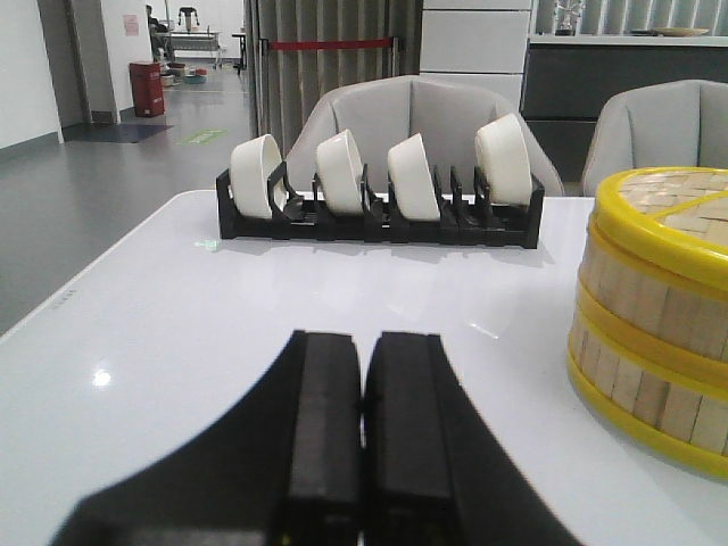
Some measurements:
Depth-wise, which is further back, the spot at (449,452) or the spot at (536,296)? Looks like the spot at (536,296).
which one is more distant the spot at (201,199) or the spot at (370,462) The spot at (201,199), by depth.
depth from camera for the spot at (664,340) Its depth is about 346mm.
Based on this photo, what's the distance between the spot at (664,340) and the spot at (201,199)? That's roughly 694mm.
